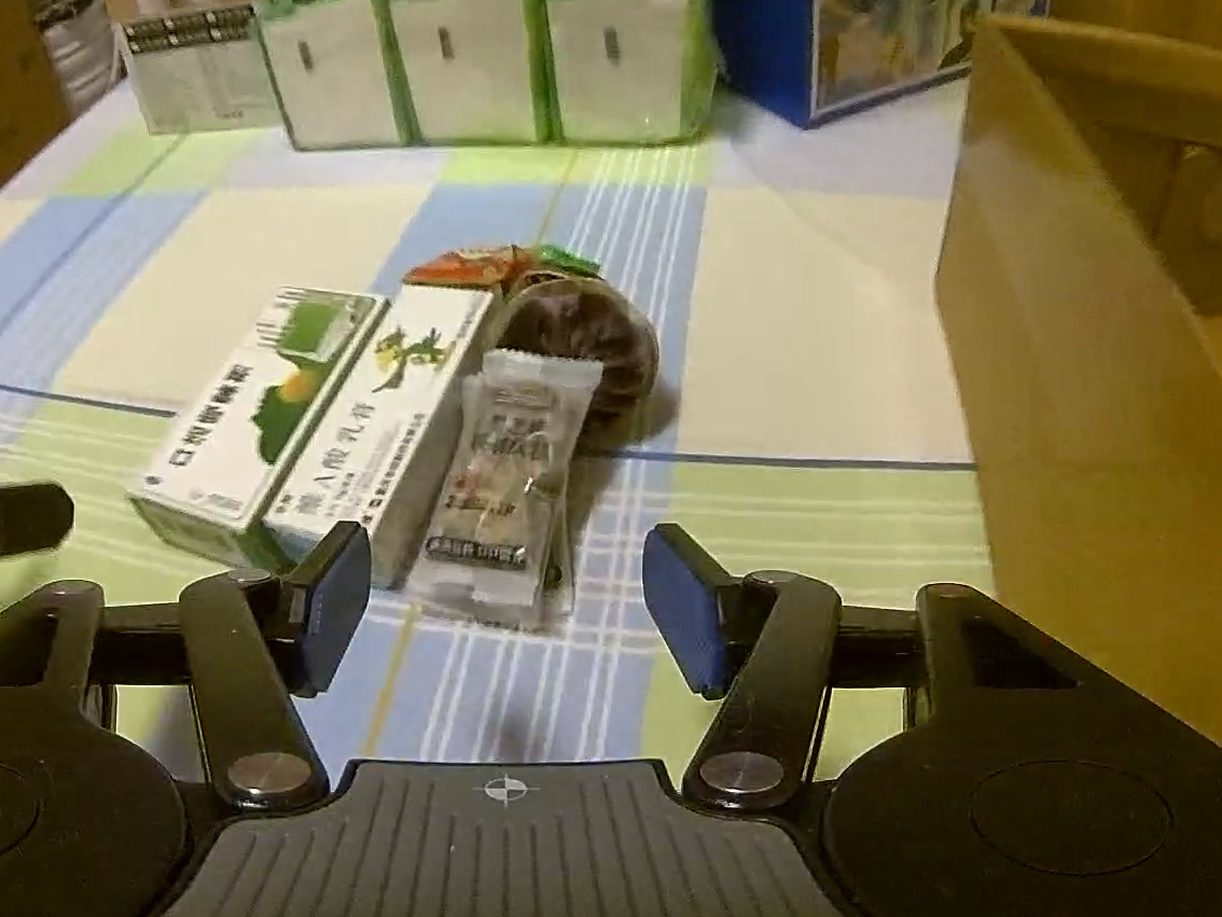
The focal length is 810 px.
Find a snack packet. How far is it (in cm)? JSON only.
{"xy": [497, 523], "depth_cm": 24.0}
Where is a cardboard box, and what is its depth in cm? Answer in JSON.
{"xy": [1155, 265], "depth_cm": 12.3}
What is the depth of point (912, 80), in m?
0.446
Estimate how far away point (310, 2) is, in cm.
41.8
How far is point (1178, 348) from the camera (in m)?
0.113
